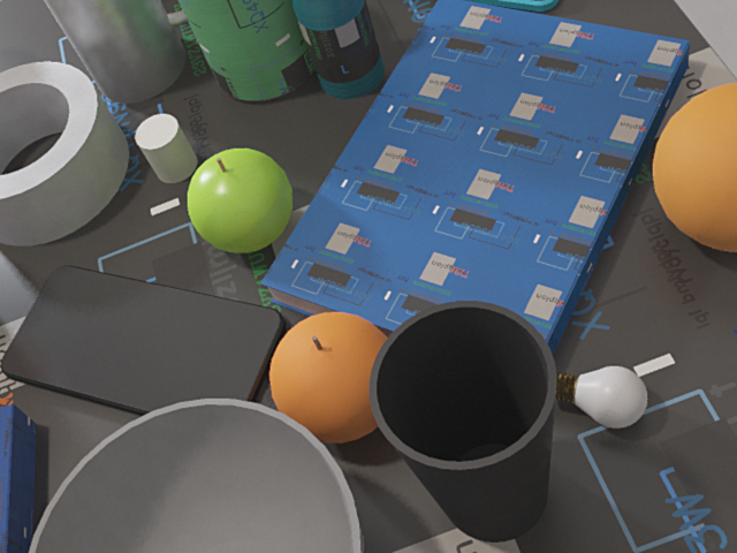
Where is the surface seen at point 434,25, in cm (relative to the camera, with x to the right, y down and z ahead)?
(4.1, -15.5, 61.6)

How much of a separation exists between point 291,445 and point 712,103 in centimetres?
25.3

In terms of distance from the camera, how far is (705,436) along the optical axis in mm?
462

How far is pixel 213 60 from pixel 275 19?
0.177 feet

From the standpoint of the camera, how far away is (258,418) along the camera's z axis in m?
0.450

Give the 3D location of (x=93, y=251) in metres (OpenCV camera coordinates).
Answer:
(-0.169, -0.015, 0.604)

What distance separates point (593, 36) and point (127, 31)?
28.7 centimetres

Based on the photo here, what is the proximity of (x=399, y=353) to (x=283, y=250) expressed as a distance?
167mm

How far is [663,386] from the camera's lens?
0.479m

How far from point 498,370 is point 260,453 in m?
0.123

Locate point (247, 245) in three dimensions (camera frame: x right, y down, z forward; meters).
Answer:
(-0.068, -0.017, 0.550)

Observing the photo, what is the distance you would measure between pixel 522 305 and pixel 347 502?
14.4 centimetres

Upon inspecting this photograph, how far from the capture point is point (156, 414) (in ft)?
1.485

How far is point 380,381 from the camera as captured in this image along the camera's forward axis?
387 mm

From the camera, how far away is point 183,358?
0.536 m

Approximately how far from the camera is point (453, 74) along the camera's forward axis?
0.591 metres

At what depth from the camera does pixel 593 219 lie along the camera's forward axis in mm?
514

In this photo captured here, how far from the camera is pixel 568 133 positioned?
548mm
